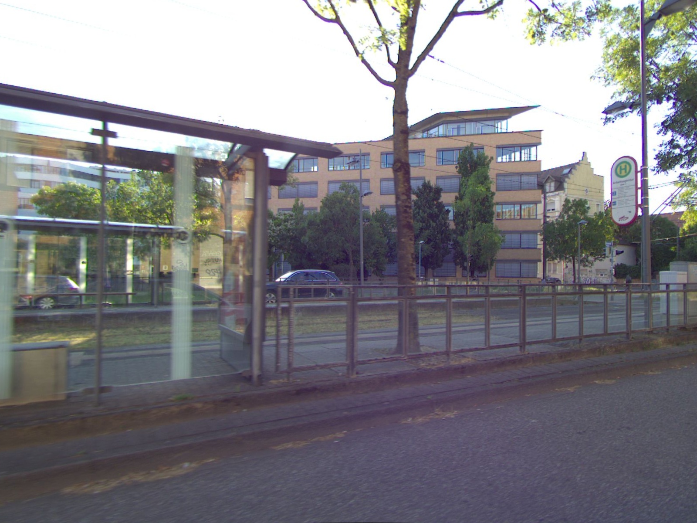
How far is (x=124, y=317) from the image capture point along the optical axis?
12.0 meters

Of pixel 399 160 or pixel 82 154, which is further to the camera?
pixel 399 160

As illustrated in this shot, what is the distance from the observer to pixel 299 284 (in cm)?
449

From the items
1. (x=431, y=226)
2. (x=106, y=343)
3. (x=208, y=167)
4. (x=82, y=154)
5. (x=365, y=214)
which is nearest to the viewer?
(x=82, y=154)

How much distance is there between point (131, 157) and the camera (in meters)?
5.20

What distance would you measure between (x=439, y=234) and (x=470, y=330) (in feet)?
130

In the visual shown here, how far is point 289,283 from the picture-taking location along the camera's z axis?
441 centimetres

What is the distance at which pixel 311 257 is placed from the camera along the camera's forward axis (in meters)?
40.2

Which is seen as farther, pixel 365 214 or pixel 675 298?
pixel 365 214

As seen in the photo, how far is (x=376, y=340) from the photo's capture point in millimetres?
6907

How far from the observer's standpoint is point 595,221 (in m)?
42.1

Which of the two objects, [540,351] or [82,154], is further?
[540,351]

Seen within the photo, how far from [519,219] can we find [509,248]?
3.66 meters

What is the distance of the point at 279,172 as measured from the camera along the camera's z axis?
6.02m

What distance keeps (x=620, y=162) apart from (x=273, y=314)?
812 centimetres

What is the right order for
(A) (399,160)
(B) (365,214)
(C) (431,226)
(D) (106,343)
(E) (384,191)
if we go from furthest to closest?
1. (E) (384,191)
2. (C) (431,226)
3. (B) (365,214)
4. (D) (106,343)
5. (A) (399,160)

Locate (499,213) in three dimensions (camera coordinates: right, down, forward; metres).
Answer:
(19.19, -5.86, 53.71)

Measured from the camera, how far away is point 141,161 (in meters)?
5.26

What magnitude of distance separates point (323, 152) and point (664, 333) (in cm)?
752

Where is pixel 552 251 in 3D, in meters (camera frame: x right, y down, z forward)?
(20.88, -0.96, 43.10)

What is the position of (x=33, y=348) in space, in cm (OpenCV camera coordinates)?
(-563, 151, 793)

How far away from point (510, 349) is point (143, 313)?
1014 centimetres

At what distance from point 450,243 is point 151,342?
1965 inches
